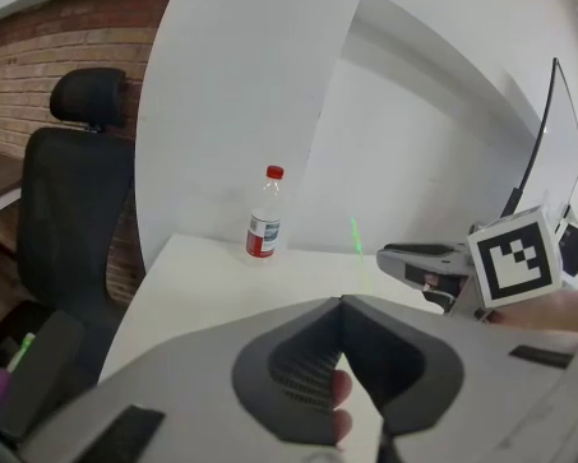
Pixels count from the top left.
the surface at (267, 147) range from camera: 0.39 metres
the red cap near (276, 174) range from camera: 0.35 metres
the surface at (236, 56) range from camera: 0.29 metres
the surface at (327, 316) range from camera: 0.09 metres
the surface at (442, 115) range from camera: 0.50 metres
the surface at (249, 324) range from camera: 0.08 metres
